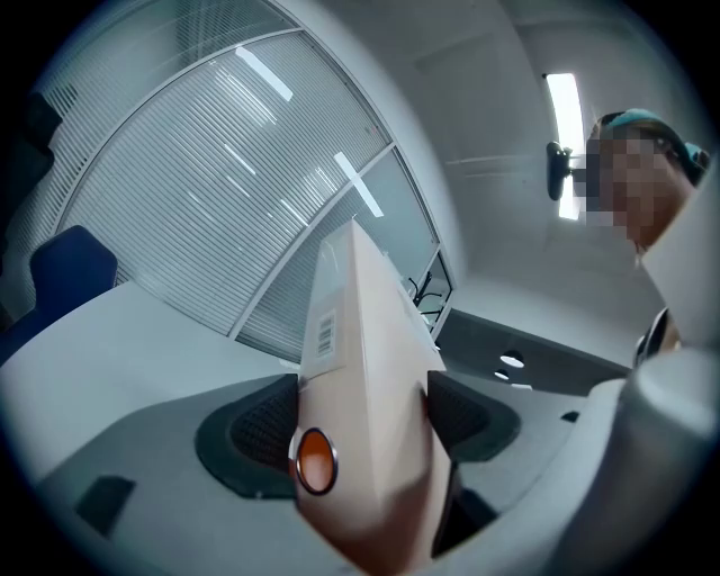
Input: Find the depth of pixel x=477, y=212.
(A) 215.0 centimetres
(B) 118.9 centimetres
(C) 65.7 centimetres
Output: A
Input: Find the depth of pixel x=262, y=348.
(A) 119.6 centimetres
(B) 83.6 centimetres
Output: B
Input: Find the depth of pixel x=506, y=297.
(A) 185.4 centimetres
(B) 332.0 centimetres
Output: A
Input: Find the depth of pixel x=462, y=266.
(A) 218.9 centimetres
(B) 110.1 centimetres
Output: A
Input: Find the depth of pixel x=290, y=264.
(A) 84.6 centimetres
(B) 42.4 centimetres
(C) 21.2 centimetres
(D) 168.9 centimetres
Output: A
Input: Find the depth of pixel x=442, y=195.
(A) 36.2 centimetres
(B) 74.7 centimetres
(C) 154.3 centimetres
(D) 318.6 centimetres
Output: C
